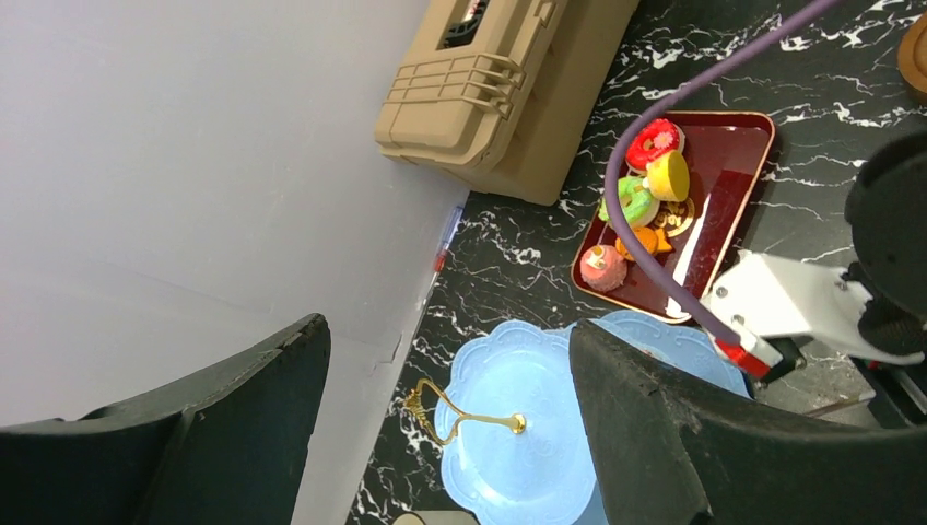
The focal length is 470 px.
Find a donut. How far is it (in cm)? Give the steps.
Location: (603, 267)
Opposite edges: (603, 245), (603, 291)
Size in pixels = 291 - 245 = 46 px
True size ≈ 5.4 cm
Distance = focal length · true size / size in pixels = 470 · 5.4 / 46 = 55.2 cm
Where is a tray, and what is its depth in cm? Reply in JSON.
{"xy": [728, 137], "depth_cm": 52.3}
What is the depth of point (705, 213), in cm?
51.5
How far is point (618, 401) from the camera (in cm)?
10.4
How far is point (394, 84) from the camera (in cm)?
67.4
